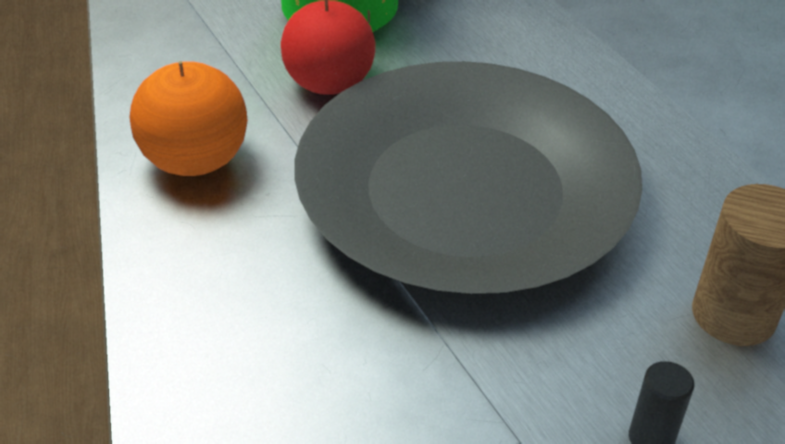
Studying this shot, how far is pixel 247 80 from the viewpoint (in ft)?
2.527

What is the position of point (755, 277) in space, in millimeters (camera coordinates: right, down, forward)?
(190, 29, 562)

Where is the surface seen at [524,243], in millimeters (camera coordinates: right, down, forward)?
(80, 13, 649)

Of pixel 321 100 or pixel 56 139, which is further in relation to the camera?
pixel 56 139

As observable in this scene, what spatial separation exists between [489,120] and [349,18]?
4.59 inches

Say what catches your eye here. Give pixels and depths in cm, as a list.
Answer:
- cylinder [661, 404]: 51.7 cm

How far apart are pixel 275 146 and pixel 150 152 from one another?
0.296 feet

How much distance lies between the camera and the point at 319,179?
0.668 m

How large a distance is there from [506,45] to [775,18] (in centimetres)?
21.7

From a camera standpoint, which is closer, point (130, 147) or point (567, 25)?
point (130, 147)

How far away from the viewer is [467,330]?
1.986 ft

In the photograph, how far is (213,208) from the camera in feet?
2.220

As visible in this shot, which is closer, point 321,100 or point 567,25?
point 321,100

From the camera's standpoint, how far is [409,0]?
844 millimetres

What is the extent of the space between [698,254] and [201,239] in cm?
30.2

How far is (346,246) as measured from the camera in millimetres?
621

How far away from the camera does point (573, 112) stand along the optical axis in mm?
718

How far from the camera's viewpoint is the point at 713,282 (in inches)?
23.03
